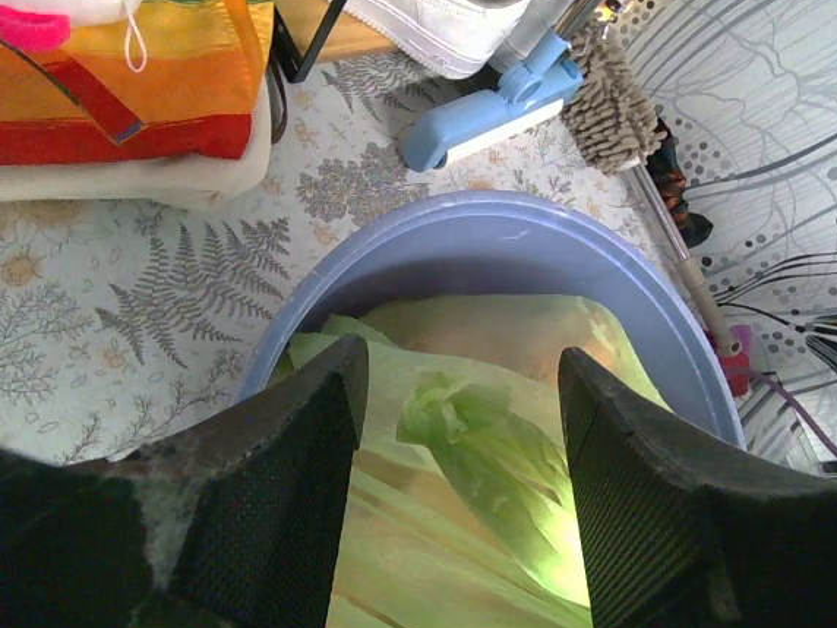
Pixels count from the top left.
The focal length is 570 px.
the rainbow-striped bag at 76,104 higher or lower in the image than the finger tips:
Higher.
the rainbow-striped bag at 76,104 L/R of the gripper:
Left.
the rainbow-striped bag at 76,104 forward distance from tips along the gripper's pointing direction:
24 centimetres.
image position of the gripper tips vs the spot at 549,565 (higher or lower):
Higher.
